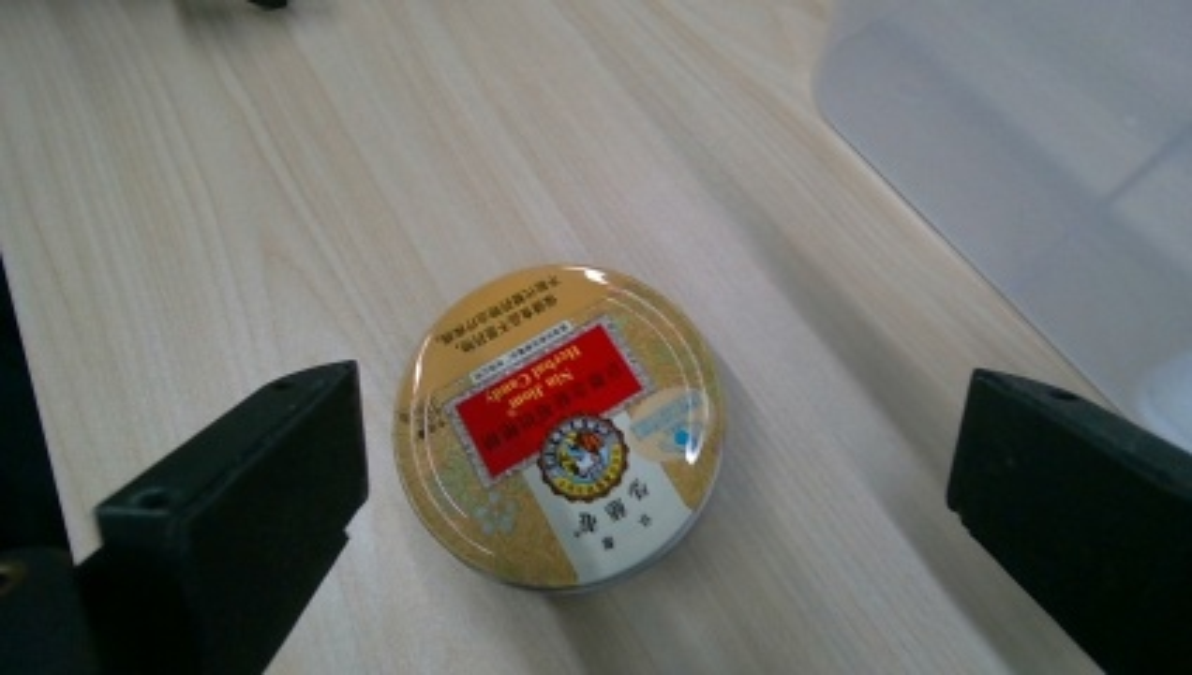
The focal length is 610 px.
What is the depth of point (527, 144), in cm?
18.6
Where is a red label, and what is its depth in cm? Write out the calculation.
Position in the image: (580, 381)
Edges: (473, 443), (620, 354)
Apparent size = sqrt((620 - 473)^2 + (443 - 354)^2) = 172 px
Actual size: about 3.6 cm
Depth = focal length * actual size / apparent size = 610 * 3.6 / 172 = 12.8 cm
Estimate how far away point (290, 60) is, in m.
0.208
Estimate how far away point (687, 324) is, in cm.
13.6
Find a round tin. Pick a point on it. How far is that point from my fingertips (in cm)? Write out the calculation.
Where the fingertips would meet: at (643, 372), depth: about 11.2 cm
Round tin: at (560, 420), depth: about 12.9 cm
Forward = object depth - fingertip depth = 12.9 - 11.2 = 1.7 cm
Right of the fingertips: about -1.6 cm
Down from the fingertips: about 1.1 cm
Straight-line distance = sqrt(forward^2 + right^2 + down^2) = sqrt(1.7^2 + (-1.6)^2 + 1.1^2) = 2.6 cm
